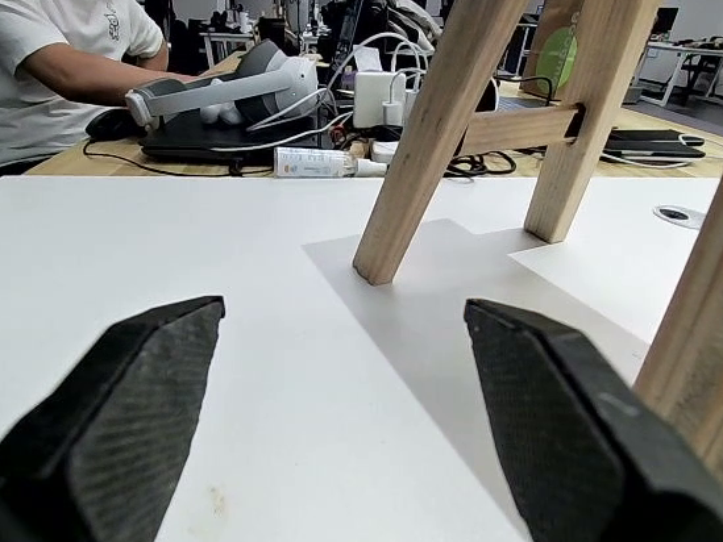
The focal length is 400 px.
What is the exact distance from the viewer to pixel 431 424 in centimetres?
19.5

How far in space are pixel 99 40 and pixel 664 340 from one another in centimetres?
119.0

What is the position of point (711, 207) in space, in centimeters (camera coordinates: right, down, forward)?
(11.8, -2.1, 14.1)

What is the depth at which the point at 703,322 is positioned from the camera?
14.2 centimetres

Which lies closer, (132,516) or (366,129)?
(132,516)

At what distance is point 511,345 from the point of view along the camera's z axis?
0.077m

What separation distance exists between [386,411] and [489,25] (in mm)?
201

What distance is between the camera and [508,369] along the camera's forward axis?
0.255 ft

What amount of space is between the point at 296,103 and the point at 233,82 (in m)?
0.119

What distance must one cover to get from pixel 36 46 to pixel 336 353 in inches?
37.35

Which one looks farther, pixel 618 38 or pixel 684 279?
pixel 618 38

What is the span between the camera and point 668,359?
0.155 m

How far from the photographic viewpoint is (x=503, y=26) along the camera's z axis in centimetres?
21.2

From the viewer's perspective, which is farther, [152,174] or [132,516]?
[152,174]

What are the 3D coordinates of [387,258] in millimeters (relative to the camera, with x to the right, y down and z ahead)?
(19, -9, 291)

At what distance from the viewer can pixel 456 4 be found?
0.228m

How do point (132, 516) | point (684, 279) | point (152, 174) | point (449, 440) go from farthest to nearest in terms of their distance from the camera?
point (152, 174) > point (449, 440) > point (684, 279) > point (132, 516)

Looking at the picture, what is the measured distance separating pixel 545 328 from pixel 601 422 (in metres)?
0.021

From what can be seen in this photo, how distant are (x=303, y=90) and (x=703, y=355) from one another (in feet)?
1.985

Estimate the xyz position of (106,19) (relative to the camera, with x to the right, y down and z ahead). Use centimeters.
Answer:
(-59.2, -58.2, 93.7)

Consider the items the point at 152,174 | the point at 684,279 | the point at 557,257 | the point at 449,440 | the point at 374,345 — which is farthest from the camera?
the point at 152,174

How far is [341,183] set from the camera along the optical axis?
50.1 centimetres

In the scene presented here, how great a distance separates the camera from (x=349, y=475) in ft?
0.551
